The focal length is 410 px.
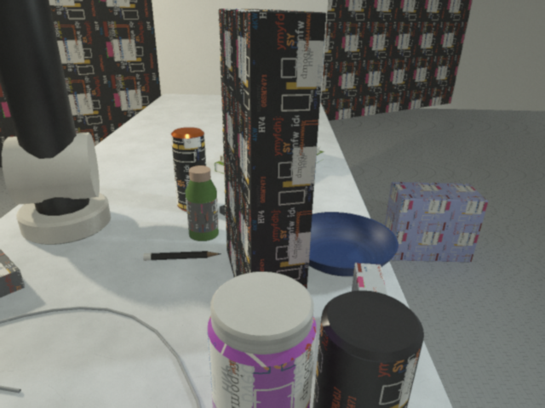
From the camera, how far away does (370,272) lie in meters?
0.42

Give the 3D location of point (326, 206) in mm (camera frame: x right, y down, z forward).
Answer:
(95, 4, 718)

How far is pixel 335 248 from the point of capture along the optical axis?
0.58 metres

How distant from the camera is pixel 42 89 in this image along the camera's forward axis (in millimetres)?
516

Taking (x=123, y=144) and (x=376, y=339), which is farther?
(x=123, y=144)

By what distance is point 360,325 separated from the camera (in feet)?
0.96

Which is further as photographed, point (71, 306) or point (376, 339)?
point (71, 306)

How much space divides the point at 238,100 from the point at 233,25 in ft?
0.21

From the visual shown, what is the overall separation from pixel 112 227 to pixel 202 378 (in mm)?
338

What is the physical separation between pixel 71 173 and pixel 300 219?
0.36 metres

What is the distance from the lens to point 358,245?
1.937 ft

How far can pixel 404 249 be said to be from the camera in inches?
73.60

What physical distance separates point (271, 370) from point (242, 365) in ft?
0.06

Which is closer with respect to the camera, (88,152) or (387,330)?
(387,330)

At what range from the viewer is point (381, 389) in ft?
0.92

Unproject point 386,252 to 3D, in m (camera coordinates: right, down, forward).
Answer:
(0.153, 0.065, 0.550)

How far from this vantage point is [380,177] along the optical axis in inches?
111.63
